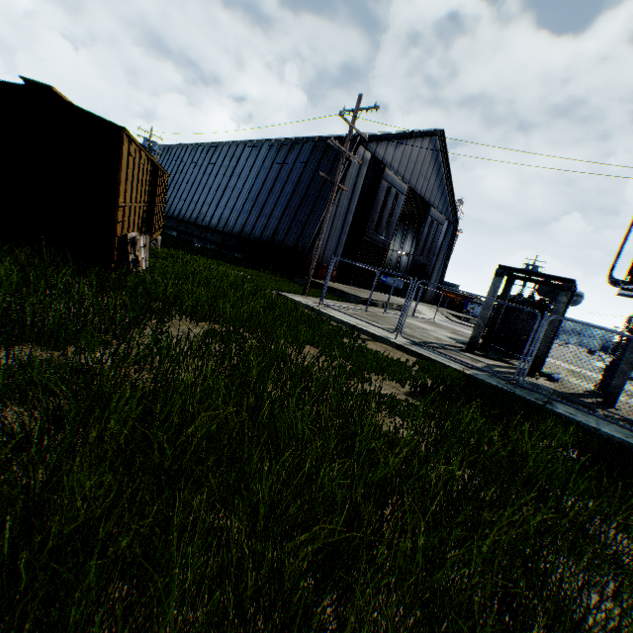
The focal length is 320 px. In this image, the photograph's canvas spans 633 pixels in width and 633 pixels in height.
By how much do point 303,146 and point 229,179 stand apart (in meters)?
9.40

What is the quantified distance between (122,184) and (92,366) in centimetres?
603

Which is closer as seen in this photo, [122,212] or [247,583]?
[247,583]

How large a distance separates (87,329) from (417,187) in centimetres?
3280

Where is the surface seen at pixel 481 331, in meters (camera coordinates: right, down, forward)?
(6.57, 0.61, 12.63)

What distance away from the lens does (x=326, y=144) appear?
2500 centimetres

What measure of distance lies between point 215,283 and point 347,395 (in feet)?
21.8

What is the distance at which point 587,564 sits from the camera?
7.34 ft

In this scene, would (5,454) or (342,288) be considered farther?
(342,288)

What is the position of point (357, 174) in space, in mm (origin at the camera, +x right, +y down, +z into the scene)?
(3208, -11092, 24734)

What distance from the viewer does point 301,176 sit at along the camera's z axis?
25.8 m

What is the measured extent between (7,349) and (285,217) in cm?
2364

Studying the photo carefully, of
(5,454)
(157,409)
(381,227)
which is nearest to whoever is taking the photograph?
(5,454)

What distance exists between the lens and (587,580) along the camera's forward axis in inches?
87.0

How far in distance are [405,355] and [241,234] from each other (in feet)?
74.0

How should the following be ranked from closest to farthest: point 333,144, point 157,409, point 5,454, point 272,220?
point 5,454 → point 157,409 → point 333,144 → point 272,220

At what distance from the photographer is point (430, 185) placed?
33219 mm

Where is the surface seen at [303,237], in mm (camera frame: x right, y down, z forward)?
(-997, -5873, 23641)

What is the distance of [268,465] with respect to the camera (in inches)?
95.1

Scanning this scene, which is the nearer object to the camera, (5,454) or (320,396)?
(5,454)

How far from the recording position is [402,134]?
1065 inches

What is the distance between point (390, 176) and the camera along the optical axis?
27516mm

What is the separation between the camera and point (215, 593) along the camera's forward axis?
145 cm
